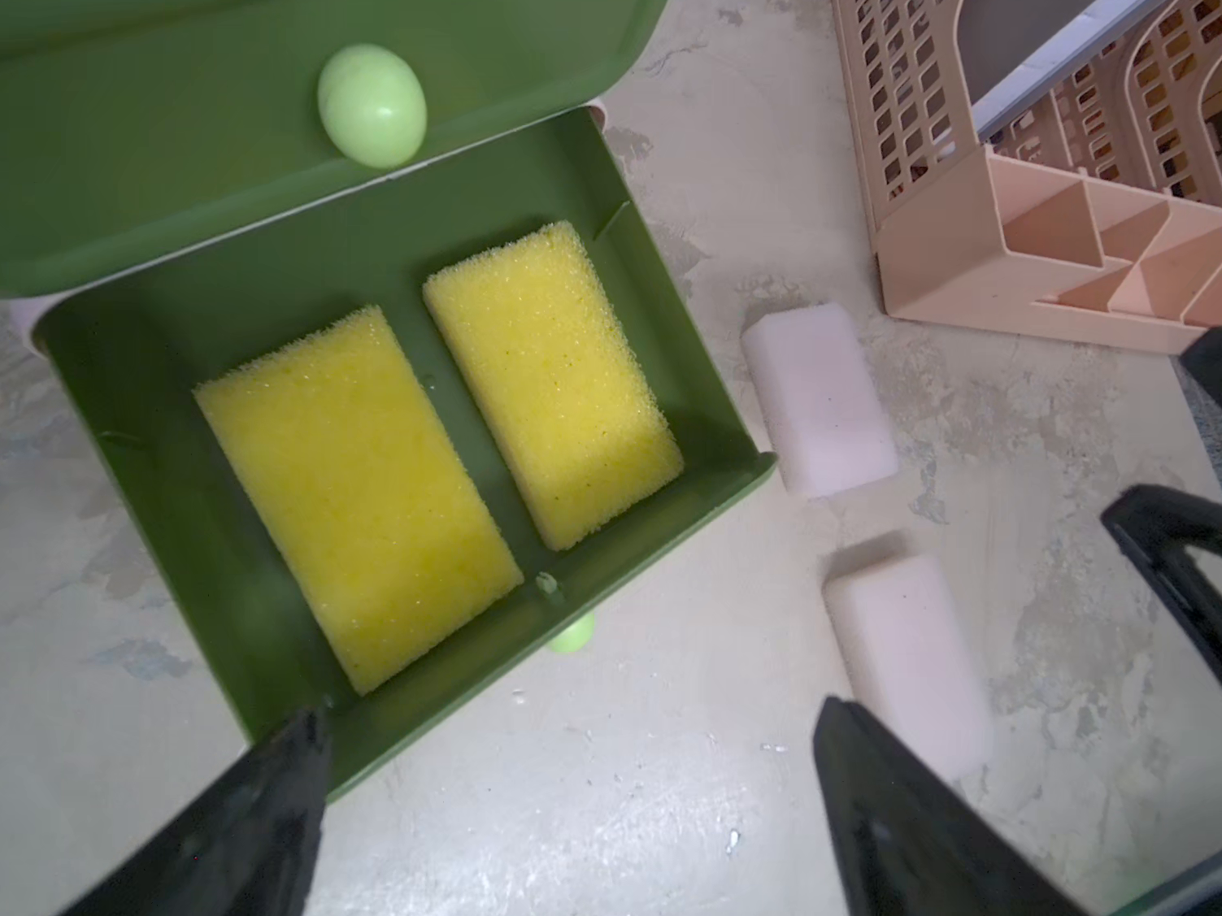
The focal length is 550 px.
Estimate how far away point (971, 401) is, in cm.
41.1
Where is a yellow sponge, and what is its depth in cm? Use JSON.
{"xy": [333, 439], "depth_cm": 19.4}
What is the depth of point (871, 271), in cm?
41.6
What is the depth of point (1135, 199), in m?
0.38
